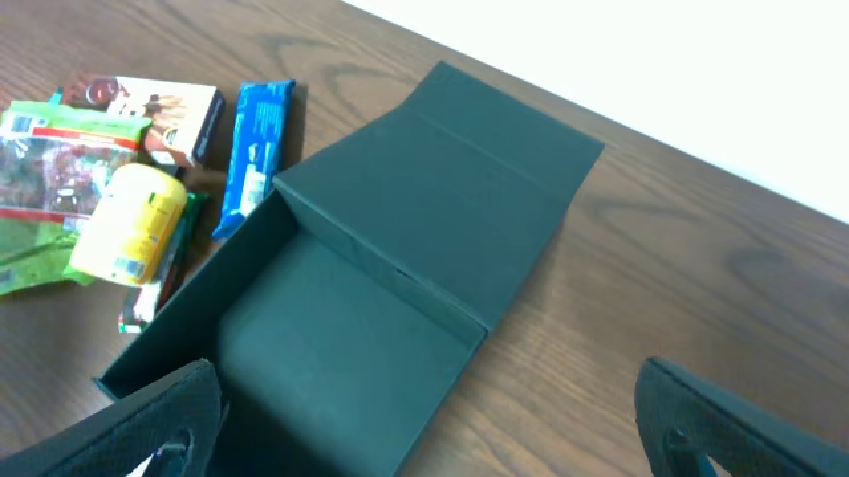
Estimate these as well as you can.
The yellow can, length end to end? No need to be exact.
4 inches
